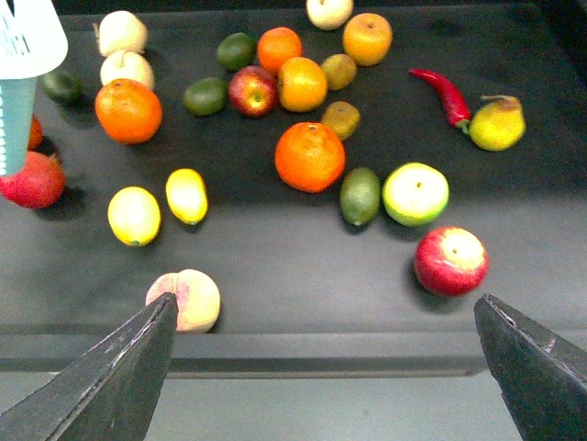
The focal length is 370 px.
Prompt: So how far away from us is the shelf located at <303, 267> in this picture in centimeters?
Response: 48.5

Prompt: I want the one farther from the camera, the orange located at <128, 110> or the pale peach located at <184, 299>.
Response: orange

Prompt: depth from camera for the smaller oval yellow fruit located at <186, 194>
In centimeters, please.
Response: 50.1

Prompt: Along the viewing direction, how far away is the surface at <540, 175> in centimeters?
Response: 54.2

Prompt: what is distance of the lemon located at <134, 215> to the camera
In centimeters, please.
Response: 47.8

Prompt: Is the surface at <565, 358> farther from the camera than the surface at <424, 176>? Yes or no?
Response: No.

